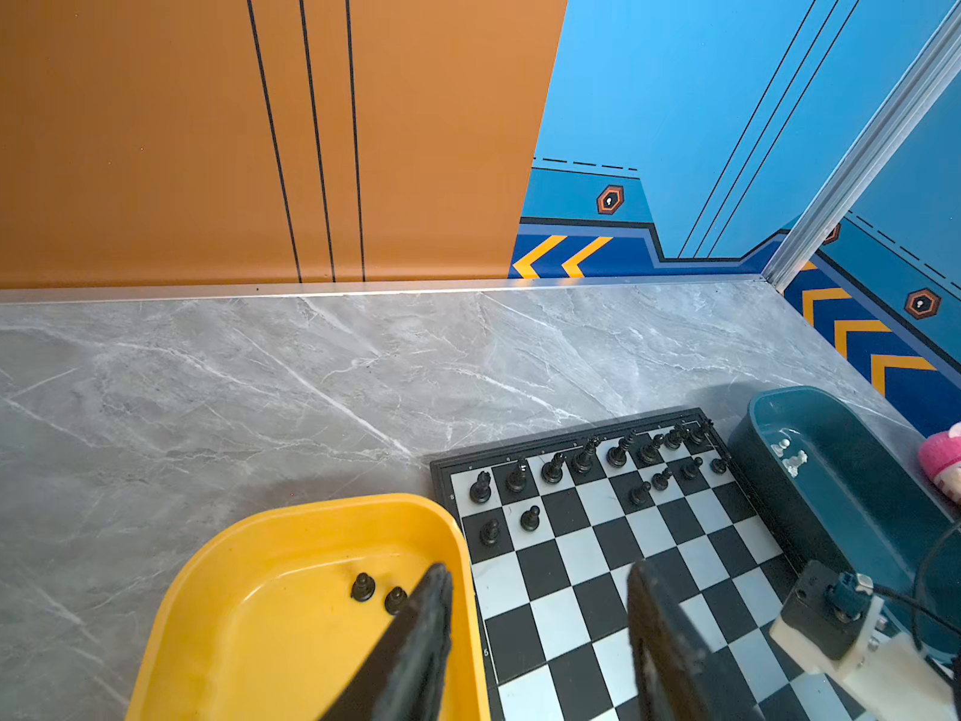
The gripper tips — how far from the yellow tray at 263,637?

Approx. 27 cm

